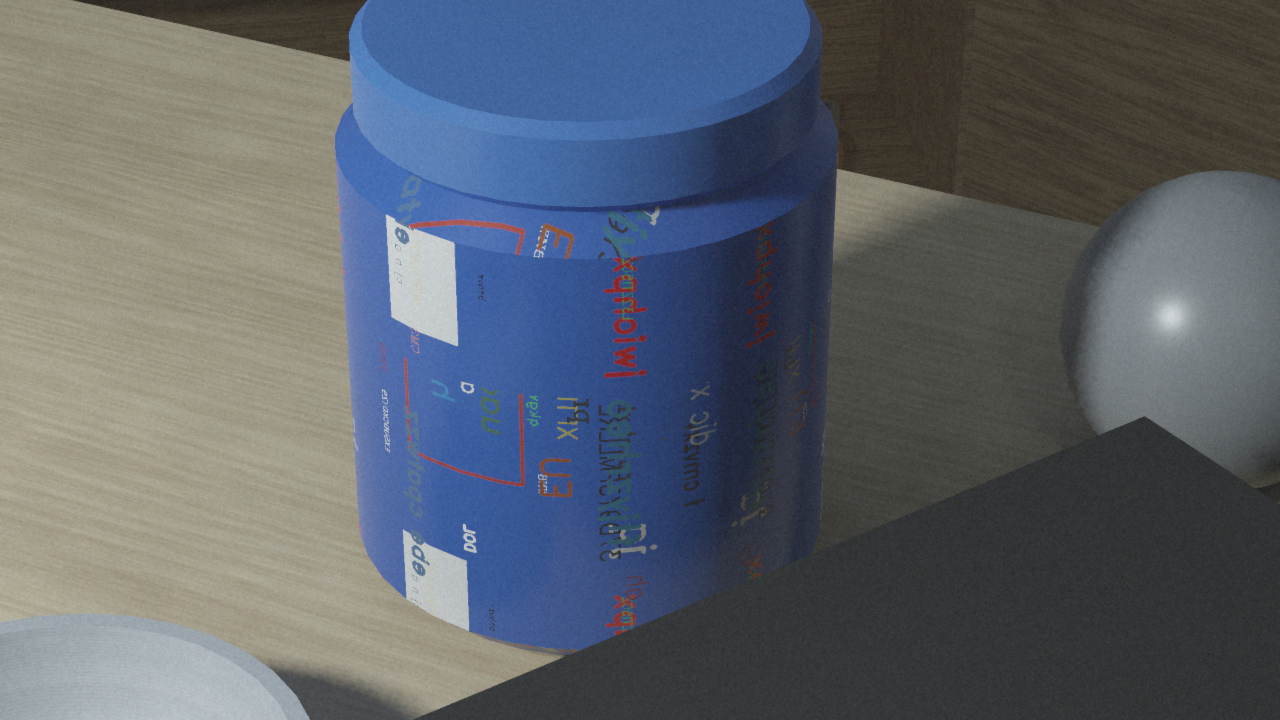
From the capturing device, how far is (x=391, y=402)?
43.1 cm

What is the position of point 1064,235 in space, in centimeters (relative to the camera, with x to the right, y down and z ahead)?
(8.9, -2.6, 56.7)

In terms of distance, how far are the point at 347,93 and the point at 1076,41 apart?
1.55 meters

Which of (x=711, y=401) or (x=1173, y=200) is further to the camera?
(x=1173, y=200)

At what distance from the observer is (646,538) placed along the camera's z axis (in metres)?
0.43

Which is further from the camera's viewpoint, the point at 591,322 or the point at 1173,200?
the point at 1173,200

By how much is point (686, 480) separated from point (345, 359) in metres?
0.12

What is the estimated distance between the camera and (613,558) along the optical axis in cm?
42.9

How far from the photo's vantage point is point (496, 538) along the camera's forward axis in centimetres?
43.0

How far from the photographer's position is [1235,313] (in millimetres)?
452

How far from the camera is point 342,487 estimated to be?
0.49m

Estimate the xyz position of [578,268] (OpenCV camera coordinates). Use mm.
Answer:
(-9, -14, 401)

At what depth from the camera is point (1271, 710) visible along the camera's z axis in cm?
37.5

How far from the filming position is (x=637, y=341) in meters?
0.41

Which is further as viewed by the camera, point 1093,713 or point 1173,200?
point 1173,200

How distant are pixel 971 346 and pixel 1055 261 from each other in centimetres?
3.9

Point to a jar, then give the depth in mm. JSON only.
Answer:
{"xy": [585, 304], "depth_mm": 404}

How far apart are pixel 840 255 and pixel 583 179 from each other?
0.561ft
